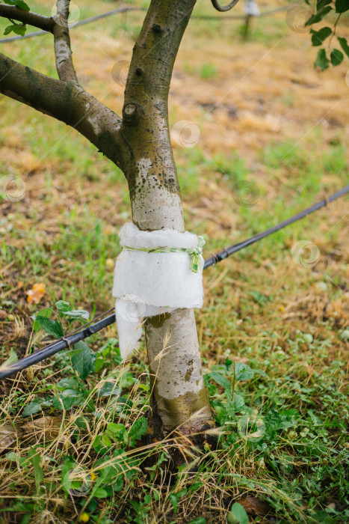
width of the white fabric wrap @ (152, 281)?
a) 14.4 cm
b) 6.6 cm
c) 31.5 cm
a
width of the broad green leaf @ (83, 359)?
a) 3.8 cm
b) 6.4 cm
a
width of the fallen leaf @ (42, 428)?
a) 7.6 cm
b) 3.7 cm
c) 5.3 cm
b
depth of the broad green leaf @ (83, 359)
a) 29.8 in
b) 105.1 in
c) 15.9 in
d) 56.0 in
a
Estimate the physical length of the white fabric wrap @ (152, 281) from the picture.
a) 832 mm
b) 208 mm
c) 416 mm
b
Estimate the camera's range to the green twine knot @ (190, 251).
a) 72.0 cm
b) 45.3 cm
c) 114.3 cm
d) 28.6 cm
a
